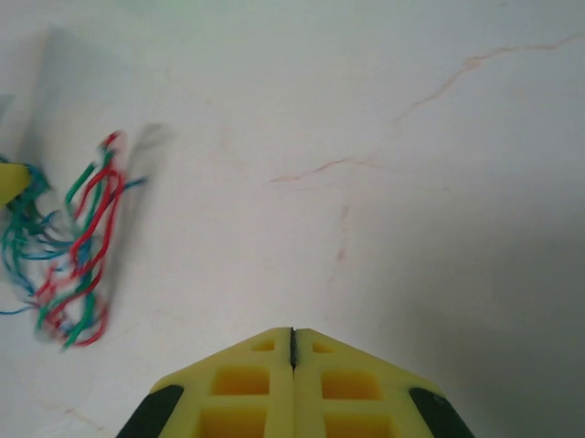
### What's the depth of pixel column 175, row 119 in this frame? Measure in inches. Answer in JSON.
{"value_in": 7.6}

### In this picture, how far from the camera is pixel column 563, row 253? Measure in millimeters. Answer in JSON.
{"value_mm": 94}

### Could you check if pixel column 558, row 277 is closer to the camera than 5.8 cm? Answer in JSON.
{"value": false}

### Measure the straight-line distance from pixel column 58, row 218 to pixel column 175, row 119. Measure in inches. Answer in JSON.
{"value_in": 5.1}

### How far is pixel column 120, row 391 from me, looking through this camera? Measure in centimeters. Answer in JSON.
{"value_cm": 18.7}

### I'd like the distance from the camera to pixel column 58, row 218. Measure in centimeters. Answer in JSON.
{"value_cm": 25.1}

